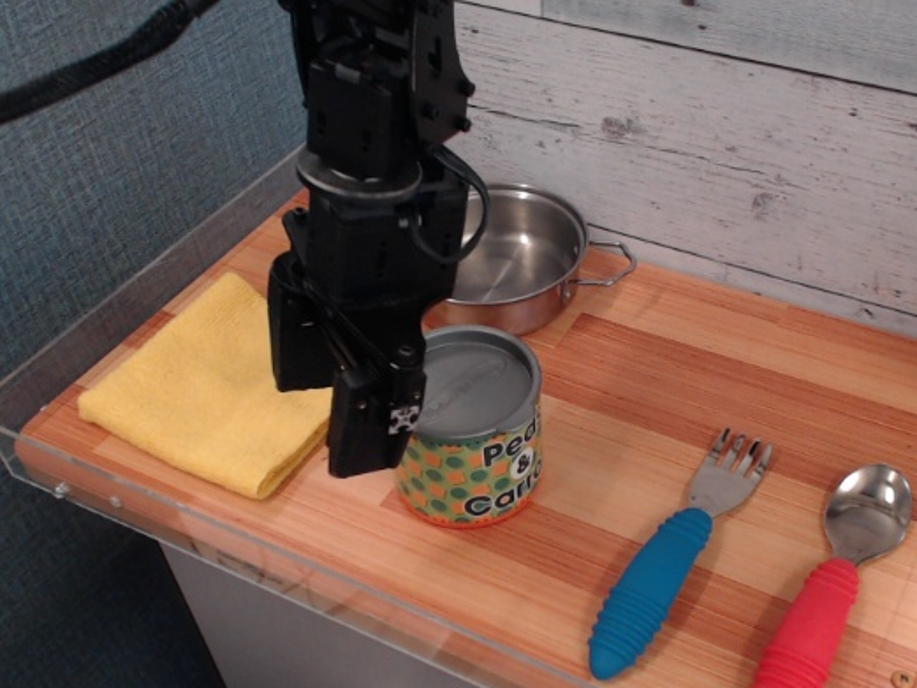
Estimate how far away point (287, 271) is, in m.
0.394
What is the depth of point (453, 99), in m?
0.340
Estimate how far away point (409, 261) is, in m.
0.363
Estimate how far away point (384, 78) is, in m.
0.314
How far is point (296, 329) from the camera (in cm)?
40.7
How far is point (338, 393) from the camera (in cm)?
36.0
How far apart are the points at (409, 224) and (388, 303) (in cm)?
2.9
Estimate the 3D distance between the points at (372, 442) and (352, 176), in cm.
9.7
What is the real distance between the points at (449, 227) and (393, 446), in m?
0.083
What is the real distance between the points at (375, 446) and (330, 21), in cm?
14.3
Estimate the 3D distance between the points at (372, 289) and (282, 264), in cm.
5.5
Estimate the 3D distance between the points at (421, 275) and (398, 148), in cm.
4.9
